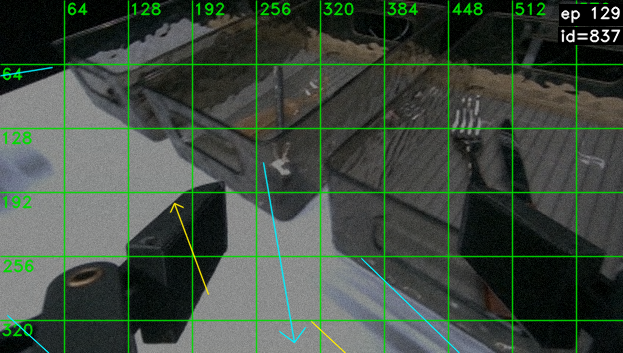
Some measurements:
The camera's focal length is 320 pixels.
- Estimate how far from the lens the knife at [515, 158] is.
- 25.8 cm
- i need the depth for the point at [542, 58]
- 146.7 cm
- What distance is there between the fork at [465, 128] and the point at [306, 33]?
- 22.0 cm
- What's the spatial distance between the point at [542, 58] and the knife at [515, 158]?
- 160.7 cm
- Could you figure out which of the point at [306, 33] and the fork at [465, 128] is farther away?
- the point at [306, 33]
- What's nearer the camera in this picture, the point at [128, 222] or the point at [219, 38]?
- the point at [128, 222]
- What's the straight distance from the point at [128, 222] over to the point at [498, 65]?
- 36.8 cm
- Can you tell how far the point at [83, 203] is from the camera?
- 27.3 cm
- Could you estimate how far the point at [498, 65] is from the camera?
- 31.4 cm
